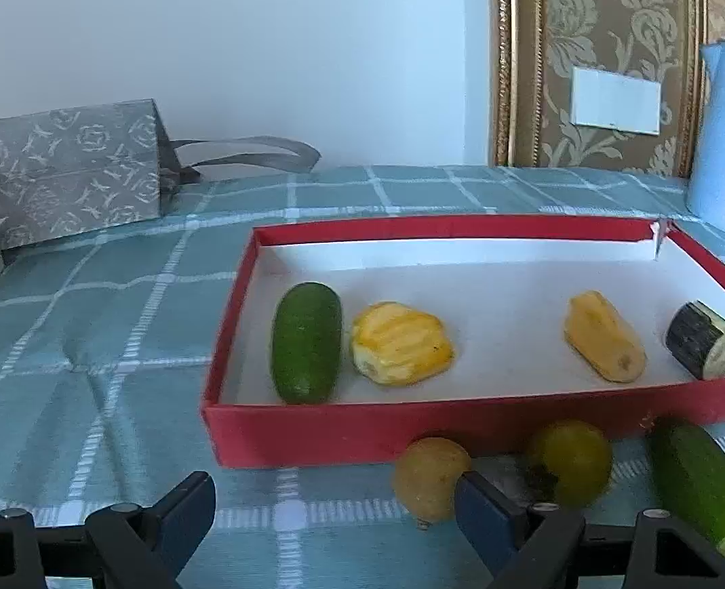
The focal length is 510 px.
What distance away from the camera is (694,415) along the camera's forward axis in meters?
0.19

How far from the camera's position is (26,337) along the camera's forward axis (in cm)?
28.1

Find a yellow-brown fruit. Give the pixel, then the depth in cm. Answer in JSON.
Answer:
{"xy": [429, 477], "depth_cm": 15.6}

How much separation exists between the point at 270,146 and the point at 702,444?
1.772 feet

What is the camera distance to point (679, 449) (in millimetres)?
163

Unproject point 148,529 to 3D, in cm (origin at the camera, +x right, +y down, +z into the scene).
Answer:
(-4.5, 4.8, 9.1)

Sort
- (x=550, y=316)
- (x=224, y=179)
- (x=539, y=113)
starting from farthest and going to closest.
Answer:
1. (x=539, y=113)
2. (x=224, y=179)
3. (x=550, y=316)

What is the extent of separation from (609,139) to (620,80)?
0.10m

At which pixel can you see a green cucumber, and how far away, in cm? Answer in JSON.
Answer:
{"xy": [306, 342], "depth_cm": 21.7}

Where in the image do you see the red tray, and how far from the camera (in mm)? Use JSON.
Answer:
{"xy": [504, 423], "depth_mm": 182}

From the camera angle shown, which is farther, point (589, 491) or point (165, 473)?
point (165, 473)

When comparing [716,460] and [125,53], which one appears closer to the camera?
[716,460]

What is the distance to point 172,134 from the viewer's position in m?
0.70

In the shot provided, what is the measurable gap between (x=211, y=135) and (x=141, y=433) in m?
0.60

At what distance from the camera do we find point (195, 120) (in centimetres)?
69.8

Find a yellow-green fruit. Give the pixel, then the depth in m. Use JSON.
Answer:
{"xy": [572, 460], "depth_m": 0.159}

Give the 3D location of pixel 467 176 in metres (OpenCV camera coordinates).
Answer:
(0.122, -0.139, 0.575)

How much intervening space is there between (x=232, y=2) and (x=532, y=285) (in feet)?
1.96

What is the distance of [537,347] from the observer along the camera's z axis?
0.857ft

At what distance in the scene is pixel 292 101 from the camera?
0.71m

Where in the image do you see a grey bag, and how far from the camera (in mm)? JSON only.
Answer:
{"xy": [42, 172], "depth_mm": 406}

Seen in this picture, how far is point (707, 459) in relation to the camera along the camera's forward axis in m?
0.15

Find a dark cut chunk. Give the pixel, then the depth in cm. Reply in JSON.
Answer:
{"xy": [704, 340], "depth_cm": 22.1}
